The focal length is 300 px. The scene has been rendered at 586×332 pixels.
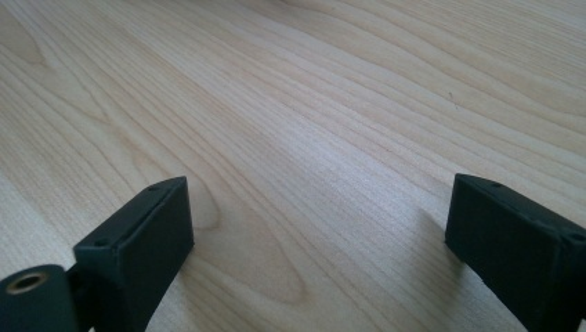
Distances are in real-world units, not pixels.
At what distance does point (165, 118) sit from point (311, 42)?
7.7cm

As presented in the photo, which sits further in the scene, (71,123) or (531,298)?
(71,123)

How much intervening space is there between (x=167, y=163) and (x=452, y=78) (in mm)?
127

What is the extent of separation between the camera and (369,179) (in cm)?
11.0

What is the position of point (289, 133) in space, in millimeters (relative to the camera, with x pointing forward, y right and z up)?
(120, -1, 13)

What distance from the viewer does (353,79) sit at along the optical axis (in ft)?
0.439

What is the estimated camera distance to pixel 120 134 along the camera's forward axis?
11.9cm

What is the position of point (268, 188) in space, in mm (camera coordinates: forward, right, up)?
(108, -8, -8)

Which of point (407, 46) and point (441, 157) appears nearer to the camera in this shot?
point (441, 157)

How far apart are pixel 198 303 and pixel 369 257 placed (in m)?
0.054

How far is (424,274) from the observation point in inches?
3.66

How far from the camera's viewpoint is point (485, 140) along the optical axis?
4.64 inches

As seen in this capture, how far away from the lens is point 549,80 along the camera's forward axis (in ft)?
0.437

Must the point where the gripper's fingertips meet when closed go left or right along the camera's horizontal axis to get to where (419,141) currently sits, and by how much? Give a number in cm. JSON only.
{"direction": "right", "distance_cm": 4.1}

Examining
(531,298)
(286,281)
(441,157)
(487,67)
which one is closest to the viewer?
(531,298)

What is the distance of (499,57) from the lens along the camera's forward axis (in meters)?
0.141

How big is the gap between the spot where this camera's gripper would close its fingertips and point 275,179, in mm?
15

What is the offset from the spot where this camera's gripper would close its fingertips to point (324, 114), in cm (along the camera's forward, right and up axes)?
(1.2, 0.4, 2.8)

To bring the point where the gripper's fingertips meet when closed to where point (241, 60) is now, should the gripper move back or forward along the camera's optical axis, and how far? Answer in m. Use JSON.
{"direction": "forward", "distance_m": 0.027}

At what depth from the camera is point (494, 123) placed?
12.2 cm

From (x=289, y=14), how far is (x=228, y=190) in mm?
102

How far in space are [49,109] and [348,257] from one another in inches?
5.31

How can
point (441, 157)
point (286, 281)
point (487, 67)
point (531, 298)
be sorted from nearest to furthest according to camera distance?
point (531, 298), point (286, 281), point (441, 157), point (487, 67)

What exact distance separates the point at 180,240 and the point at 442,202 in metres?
0.087

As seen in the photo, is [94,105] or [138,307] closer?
[138,307]

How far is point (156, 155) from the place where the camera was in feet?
0.376

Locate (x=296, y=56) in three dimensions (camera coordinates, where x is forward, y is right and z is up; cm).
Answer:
(14.1, 0.2, 5.2)
